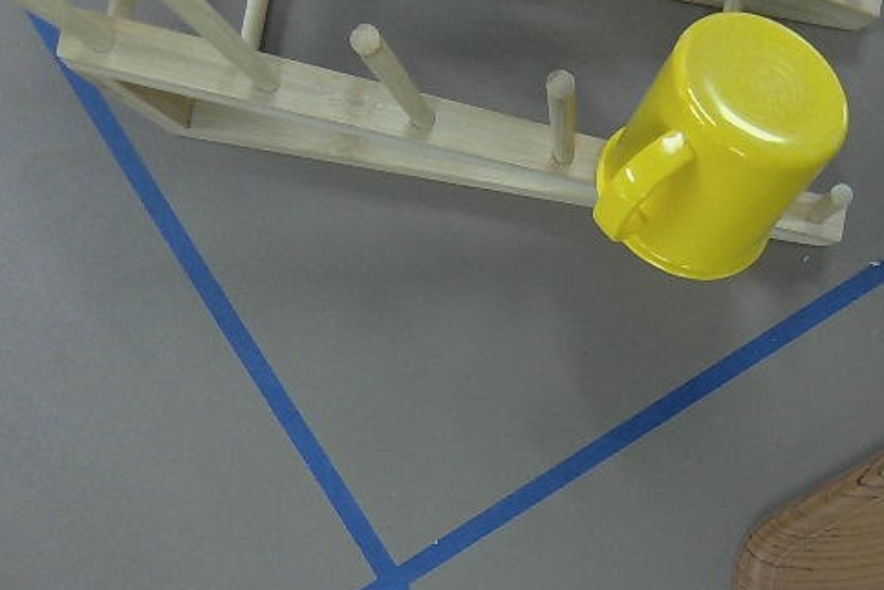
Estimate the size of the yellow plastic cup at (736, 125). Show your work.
True size ≈ 9.4 cm
Edge pixels: (645, 259), (798, 36)
Apparent size = sqrt((798 - 645)^2 + (259 - 36)^2) = 270 px
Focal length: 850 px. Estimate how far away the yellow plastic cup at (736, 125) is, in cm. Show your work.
Depth = focal length * true size / apparent size = 850 * 9.4 / 270 = 29.6 cm
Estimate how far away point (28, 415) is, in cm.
39.6
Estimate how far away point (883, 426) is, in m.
0.386
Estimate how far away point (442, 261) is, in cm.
39.3
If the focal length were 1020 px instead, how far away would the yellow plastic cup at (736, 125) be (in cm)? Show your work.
Depth = focal length * true size / apparent size = 1020 * 9.4 / 270 = 35.5 cm
